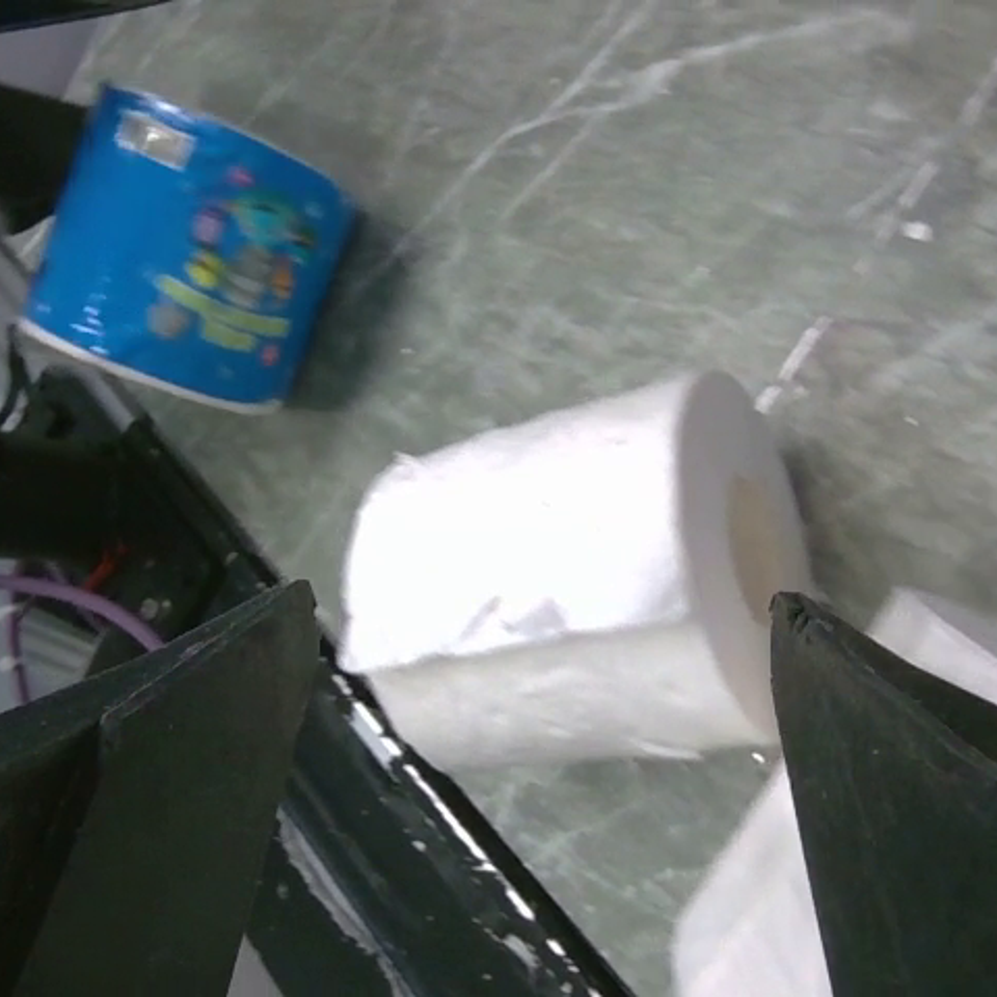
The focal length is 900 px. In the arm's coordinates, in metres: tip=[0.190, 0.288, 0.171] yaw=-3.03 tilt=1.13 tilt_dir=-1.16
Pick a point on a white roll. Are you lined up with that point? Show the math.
White roll: pixel (576, 555)
Where the gripper would land, going straight down: (693, 618)
Error right in the picture ~ -0.027 m
Error up in the picture ~ 0.015 m
Picture right, in the arm's axes = (cos(yaw), sin(yaw)) = (cos(-3.03), sin(-3.03)) = (-0.994, -0.111)
Picture up, in the arm's axes = (-sin(yaw), cos(yaw)) = (0.111, -0.994)
Move = error right * picture right + error up * picture up = -0.027 * (-0.994, -0.111) + 0.015 * (0.111, -0.994) = (0.029, -0.012) m
Target = tip + move = (0.190, 0.288) + (0.029, -0.012) = (0.219, 0.276) m
Distance to move = sqrt(0.029**2 + (-0.012)**2) = 0.031 m
Lined up (within 0.02 m)? 0.031 >= 0.02, so no
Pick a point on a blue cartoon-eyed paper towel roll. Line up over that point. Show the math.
Blue cartoon-eyed paper towel roll: pixel (202, 227)
Where the gripper would land, going straight down: (693, 618)
Error right in the picture ~ -0.192 m
Error up in the picture ~ 0.145 m
Picture right, in the arm's axes = (cos(yaw), sin(yaw)) = (cos(-3.03), sin(-3.03)) = (-0.994, -0.111)
Picture up, in the arm's axes = (-sin(yaw), cos(yaw)) = (0.111, -0.994)
Move = error right * picture right + error up * picture up = -0.192 * (-0.994, -0.111) + 0.145 * (0.111, -0.994) = (0.207, -0.123) m
Target = tip + move = (0.190, 0.288) + (0.207, -0.123) = (0.397, 0.165) m
Distance to move = sqrt(0.207**2 + (-0.123)**2) = 0.241 m
Lined up to begin with (within 0.02 m)? 0.241 >= 0.02, so no
